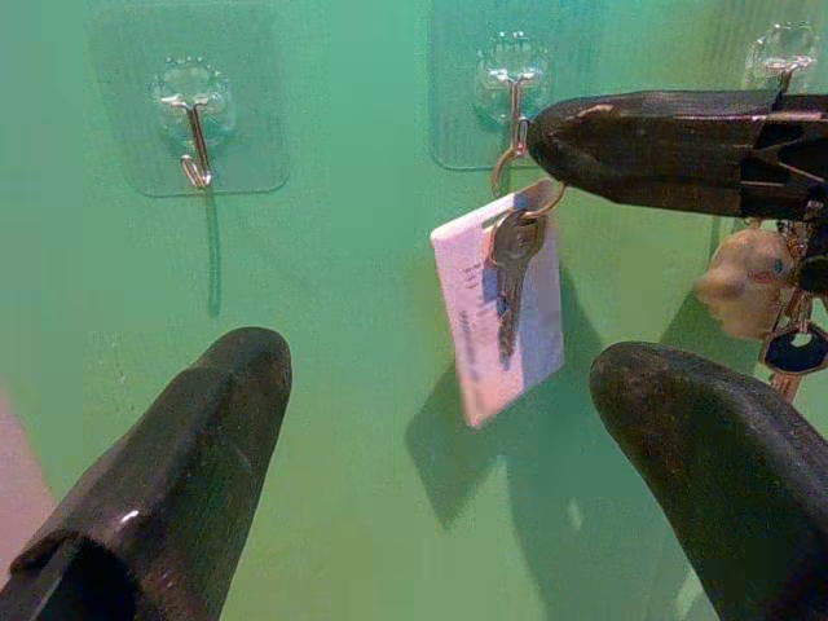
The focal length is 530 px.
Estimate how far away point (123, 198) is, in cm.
17.6
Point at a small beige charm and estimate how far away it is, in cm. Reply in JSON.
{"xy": [745, 278], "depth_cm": 17.4}
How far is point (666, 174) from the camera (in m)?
0.132
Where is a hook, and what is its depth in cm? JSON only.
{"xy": [199, 174], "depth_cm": 17.5}
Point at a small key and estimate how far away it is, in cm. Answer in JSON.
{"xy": [519, 238], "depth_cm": 17.6}
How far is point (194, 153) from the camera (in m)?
0.172
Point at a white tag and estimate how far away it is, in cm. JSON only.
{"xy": [493, 382], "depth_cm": 19.8}
